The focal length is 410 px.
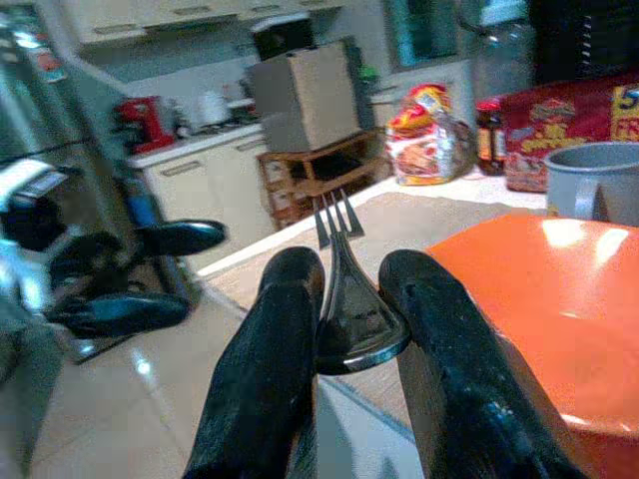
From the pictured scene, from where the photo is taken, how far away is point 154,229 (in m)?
0.249

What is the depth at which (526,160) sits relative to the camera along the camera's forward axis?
1.616 ft

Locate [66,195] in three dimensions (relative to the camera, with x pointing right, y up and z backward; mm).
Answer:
(-145, 24, -230)

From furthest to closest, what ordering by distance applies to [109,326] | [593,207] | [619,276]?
[593,207], [619,276], [109,326]

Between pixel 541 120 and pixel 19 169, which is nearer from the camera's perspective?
pixel 19 169

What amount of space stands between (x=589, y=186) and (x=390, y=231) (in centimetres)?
22.9

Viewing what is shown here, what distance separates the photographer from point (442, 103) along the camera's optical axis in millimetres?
610

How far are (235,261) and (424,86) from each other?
0.391 metres

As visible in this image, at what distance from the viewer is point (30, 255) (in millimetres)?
219

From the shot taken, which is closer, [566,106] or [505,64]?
[566,106]

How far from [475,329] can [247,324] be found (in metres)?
0.038

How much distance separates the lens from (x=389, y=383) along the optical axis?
260mm

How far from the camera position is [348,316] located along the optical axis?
0.288 feet

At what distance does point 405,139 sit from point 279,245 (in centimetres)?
26.3

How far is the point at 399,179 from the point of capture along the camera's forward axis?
2.146 ft

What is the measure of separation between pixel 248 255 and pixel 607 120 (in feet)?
1.451

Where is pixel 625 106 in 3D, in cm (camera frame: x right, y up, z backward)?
(30.1, 12.9, -39.5)

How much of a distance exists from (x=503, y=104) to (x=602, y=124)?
0.373ft

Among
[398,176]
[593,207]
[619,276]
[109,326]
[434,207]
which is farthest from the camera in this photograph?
[398,176]

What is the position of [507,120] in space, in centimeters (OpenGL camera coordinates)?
(23.3, 14.5, -49.6)

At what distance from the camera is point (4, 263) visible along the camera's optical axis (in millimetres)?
218

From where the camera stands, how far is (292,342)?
0.209ft

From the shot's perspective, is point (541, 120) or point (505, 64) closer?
point (541, 120)
